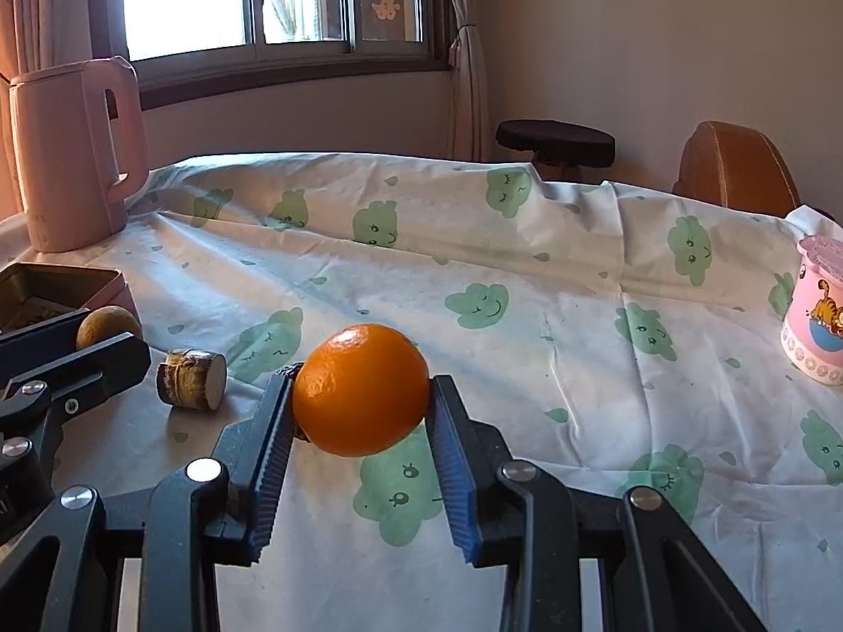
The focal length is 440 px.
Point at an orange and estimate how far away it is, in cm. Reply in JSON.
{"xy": [361, 391], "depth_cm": 10.7}
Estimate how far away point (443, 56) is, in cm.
211.8
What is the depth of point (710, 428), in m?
0.169
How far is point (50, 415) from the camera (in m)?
0.093
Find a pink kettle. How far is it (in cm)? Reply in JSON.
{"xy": [74, 190], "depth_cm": 41.3}
